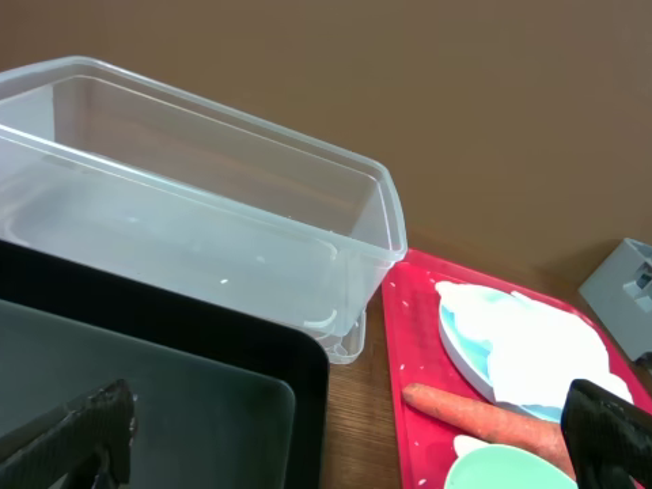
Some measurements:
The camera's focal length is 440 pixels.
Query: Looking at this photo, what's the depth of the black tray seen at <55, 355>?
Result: roughly 273 millimetres
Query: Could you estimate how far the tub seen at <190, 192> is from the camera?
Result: roughly 282 millimetres
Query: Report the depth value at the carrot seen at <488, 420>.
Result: roughly 314 millimetres
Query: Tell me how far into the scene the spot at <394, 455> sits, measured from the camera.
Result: roughly 296 millimetres
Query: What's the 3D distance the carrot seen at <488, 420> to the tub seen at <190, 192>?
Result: roughly 262 millimetres
